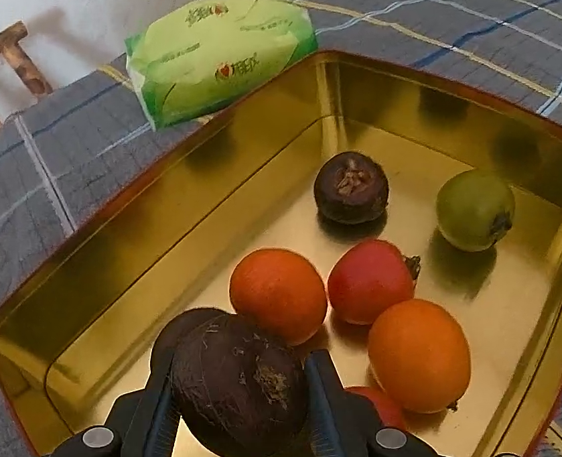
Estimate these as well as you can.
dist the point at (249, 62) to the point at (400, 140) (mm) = 112
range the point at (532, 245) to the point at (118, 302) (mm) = 205
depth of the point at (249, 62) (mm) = 263
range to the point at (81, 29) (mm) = 785
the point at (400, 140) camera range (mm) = 236
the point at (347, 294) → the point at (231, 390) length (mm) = 70
